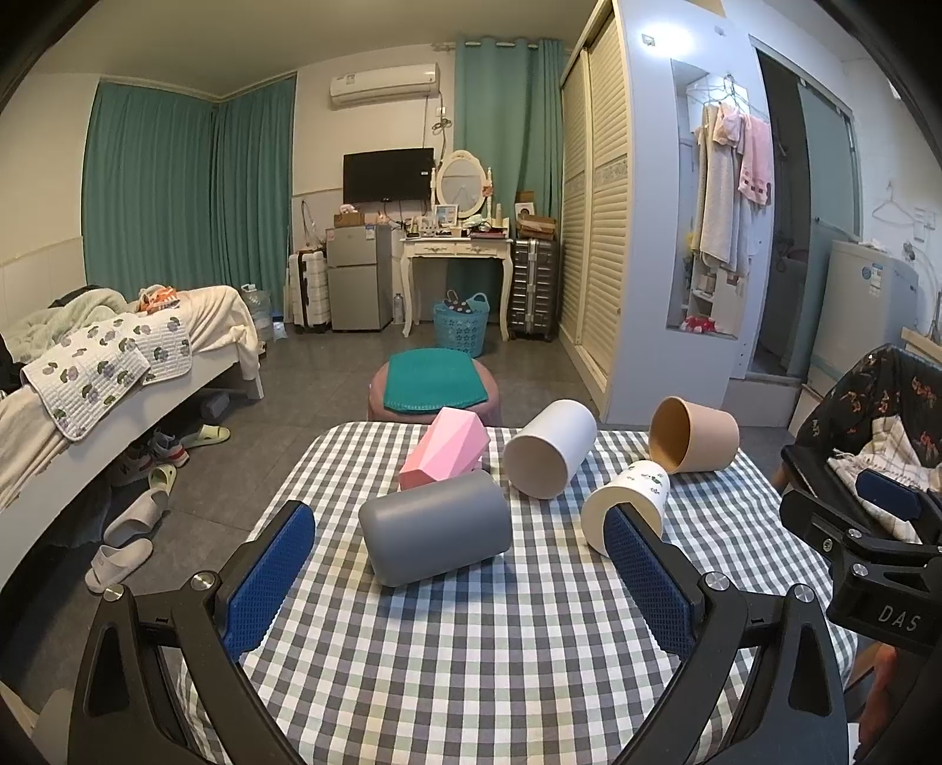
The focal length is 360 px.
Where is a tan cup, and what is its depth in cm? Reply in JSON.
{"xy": [695, 436], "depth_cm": 31.4}
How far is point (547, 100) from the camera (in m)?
1.975
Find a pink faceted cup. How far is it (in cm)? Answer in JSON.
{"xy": [445, 451], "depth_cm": 33.1}
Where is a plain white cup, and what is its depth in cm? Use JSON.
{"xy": [551, 451], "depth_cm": 31.5}
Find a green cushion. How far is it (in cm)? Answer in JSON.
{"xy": [436, 386], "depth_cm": 68.1}
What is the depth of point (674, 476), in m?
0.357
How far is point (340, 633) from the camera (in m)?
0.208
